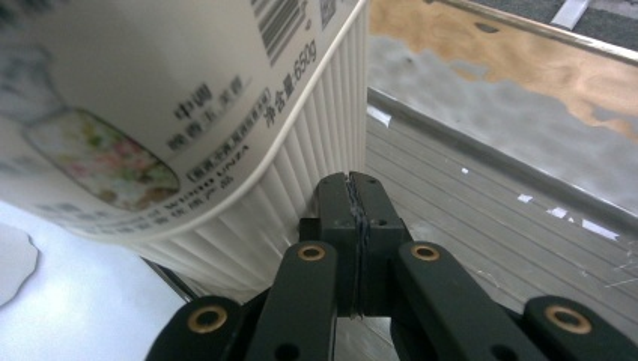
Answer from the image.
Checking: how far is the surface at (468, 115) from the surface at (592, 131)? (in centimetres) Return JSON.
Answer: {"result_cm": 5.5}
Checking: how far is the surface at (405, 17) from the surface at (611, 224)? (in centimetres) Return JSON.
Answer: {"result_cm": 14.3}
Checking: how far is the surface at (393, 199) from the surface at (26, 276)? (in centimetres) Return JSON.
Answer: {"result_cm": 20.9}
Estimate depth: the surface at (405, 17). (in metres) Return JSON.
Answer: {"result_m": 0.158}
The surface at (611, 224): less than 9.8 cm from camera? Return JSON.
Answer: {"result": false}
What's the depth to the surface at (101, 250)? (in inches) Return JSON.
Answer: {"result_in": 7.3}
